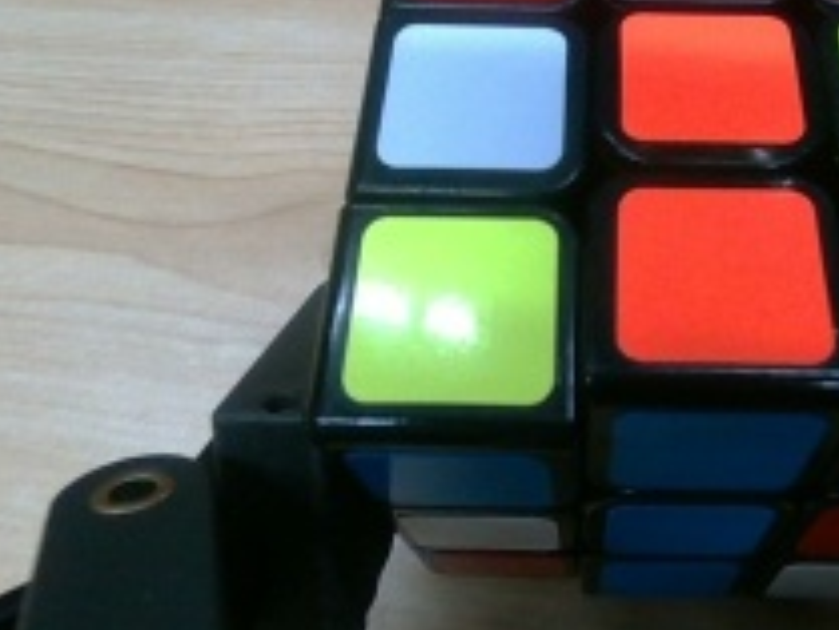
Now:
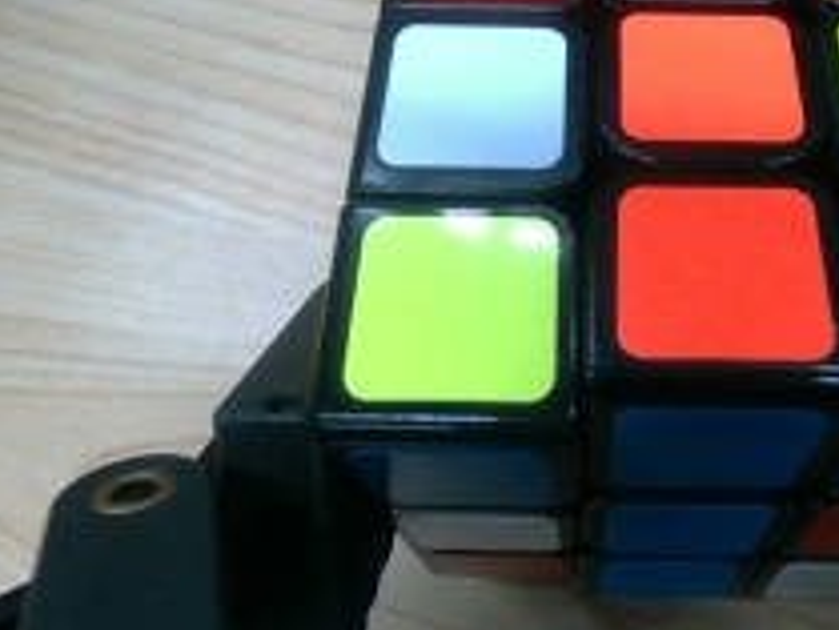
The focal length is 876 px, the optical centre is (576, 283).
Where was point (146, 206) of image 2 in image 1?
out of view
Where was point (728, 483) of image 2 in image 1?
on the gripper
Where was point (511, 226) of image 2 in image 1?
moved
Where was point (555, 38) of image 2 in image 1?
moved
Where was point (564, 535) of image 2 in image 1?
on the gripper
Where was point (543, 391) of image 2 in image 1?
moved
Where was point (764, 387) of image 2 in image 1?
on the gripper
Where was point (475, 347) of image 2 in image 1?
moved
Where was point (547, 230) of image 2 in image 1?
moved
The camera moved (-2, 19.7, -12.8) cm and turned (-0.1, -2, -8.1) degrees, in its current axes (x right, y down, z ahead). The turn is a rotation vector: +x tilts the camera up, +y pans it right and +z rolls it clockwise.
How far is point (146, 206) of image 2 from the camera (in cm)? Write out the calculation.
Same point in image 1: out of view, so can't triangulate
Depth ≈ 14.5 cm
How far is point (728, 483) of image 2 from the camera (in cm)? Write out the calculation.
Same point in image 1: it moves with the camera, so can't triangulate
Depth ≈ 6.6 cm
